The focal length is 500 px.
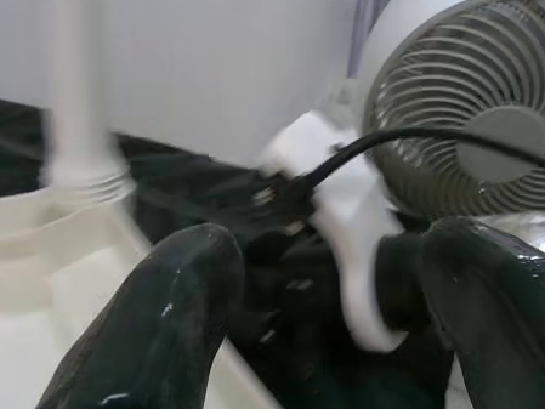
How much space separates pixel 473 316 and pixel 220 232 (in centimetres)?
4.8

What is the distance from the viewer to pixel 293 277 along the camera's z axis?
24.9cm

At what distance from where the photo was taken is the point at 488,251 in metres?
0.076

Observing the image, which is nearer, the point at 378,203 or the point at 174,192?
the point at 378,203

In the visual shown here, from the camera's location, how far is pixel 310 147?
22.2 cm

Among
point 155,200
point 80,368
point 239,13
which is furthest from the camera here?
point 239,13

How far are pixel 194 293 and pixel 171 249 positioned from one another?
0.42 inches

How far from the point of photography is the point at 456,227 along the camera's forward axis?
0.087 meters

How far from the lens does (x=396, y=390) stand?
22.2 centimetres

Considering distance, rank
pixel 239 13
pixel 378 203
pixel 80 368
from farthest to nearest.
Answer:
pixel 239 13 → pixel 378 203 → pixel 80 368

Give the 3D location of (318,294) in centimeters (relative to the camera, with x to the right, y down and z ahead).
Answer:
(2.3, 4.4, 24.0)

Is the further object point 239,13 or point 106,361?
point 239,13

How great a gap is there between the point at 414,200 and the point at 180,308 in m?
0.414

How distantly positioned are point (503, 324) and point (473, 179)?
1.281ft

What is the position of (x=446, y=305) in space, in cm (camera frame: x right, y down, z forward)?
(3.3, 1.9, 9.0)

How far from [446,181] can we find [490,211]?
5.7 cm

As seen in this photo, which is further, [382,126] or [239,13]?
[239,13]

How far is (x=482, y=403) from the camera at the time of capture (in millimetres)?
76

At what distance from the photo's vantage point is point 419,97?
41.4cm

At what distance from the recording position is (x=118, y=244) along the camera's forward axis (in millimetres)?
305

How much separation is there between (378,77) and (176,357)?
388 mm

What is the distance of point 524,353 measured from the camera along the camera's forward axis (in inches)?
2.52

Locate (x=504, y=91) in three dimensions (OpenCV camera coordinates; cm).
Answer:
(19.3, -9.4, 39.9)
